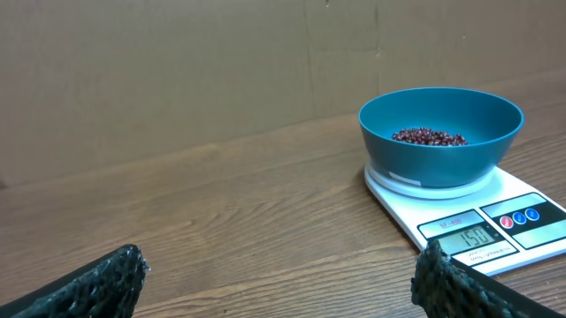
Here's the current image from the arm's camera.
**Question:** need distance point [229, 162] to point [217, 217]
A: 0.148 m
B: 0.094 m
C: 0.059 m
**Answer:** A

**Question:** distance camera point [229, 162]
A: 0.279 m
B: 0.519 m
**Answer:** B

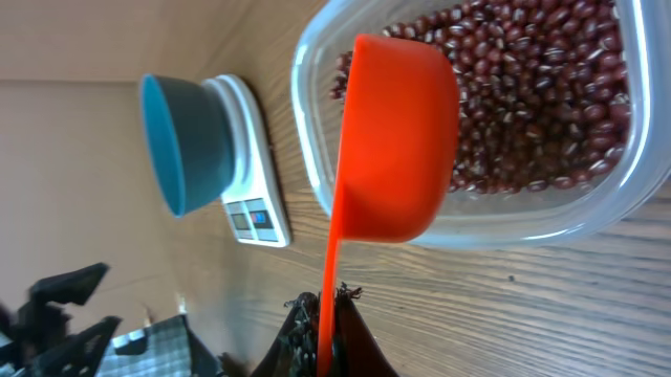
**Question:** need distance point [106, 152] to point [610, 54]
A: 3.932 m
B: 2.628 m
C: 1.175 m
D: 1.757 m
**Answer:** C

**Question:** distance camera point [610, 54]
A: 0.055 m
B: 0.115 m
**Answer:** B

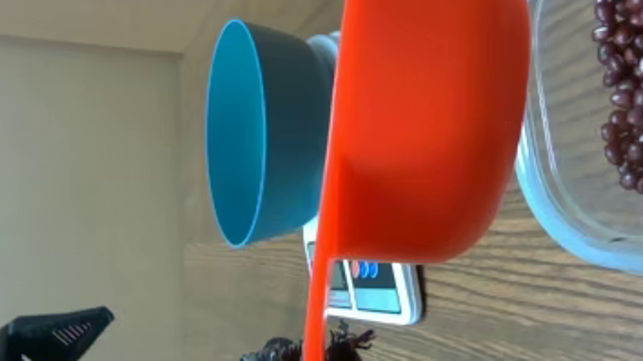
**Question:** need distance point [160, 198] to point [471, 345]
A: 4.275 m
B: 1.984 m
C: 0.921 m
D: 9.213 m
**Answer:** C

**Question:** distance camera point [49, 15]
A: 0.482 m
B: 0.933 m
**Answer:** B

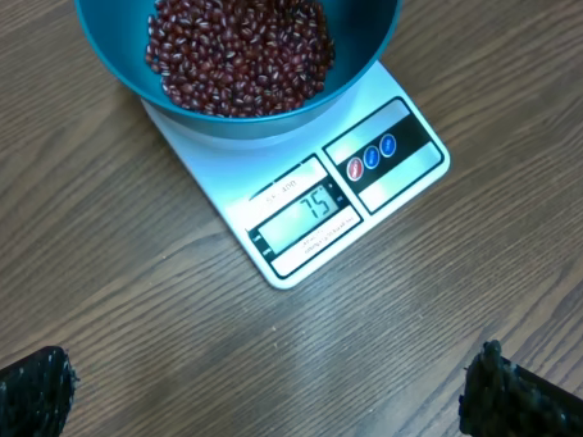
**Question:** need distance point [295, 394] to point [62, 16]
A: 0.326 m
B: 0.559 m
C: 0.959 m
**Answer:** A

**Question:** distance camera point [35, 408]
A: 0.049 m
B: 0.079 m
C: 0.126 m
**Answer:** B

